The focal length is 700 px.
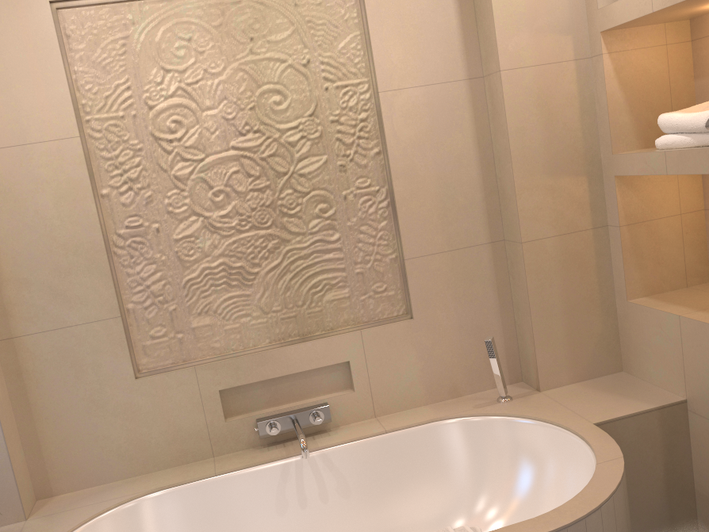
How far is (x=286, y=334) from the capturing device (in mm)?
2690

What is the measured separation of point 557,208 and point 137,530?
191 cm

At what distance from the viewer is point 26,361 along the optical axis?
247cm

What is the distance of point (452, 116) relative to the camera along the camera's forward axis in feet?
8.88

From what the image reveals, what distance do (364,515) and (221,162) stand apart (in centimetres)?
139

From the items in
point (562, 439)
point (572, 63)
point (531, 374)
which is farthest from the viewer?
point (531, 374)

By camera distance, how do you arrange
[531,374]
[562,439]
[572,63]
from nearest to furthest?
[562,439], [572,63], [531,374]

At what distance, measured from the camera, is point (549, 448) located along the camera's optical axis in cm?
247

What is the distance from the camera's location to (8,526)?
2.36 meters

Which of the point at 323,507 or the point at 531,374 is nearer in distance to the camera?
the point at 323,507

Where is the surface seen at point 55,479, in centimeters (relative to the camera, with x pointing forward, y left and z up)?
(254, 108, -77)

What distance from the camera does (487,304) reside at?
283 cm

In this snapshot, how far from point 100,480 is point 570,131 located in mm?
2176

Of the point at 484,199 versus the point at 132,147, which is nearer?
the point at 132,147

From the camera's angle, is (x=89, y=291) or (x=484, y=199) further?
(x=484, y=199)

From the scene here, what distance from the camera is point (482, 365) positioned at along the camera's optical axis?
285 centimetres

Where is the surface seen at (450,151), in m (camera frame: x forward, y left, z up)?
(2.72, -0.37, 0.44)

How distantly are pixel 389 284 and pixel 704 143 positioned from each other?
3.94 feet

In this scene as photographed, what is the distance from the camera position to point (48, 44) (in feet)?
7.78

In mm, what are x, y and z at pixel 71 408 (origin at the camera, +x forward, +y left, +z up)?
(2521, 1012, -511)

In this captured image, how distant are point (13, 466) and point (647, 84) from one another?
2629 mm

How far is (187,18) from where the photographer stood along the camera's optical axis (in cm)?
248

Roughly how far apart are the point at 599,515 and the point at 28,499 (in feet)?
6.19
